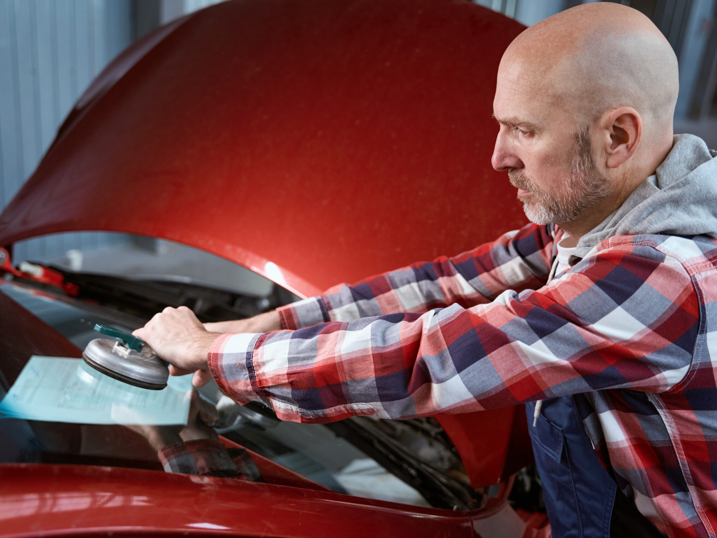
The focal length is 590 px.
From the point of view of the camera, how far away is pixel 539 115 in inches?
33.2

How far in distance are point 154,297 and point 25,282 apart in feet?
1.12

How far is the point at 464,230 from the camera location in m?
1.27

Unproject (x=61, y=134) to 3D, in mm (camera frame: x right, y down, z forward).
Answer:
(-864, -390, 1716)

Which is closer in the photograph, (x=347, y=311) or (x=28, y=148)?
(x=347, y=311)

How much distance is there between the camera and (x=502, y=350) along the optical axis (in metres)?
0.77

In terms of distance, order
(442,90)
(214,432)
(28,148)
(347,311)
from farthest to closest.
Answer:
1. (28,148)
2. (442,90)
3. (347,311)
4. (214,432)

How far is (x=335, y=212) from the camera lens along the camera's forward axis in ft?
4.18

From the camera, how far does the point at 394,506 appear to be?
0.91m

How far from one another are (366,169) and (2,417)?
824 mm

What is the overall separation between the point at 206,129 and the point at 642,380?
43.4 inches

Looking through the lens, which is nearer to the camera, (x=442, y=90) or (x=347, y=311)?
(x=347, y=311)

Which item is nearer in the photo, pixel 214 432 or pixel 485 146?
pixel 214 432

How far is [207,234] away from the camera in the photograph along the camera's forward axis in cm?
129

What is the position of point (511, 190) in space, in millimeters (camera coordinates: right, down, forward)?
(324, -166, 1268)

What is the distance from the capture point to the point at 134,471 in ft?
2.35

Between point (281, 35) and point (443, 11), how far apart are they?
0.42 m

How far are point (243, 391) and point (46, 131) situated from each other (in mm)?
3471

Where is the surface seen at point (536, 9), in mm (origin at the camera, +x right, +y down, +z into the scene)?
(1554, -2263, 5219)

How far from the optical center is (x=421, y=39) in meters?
1.42

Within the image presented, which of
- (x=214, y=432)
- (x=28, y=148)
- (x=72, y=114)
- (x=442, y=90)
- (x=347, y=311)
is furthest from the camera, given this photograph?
(x=28, y=148)

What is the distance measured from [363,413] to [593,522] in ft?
1.41

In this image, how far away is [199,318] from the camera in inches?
59.1
